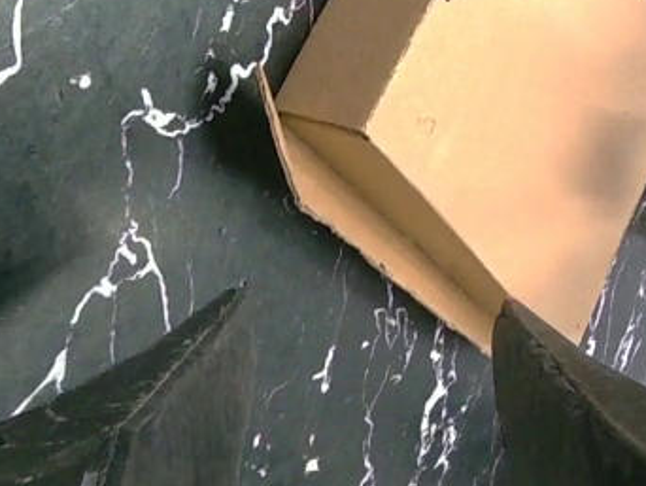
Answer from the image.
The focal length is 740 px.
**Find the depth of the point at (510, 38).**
Close to 0.202 m.

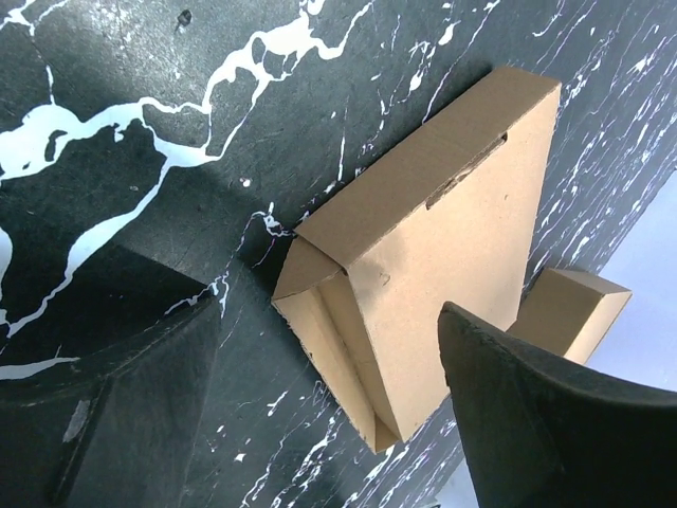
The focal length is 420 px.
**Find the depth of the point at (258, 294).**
Close to 0.163 m.

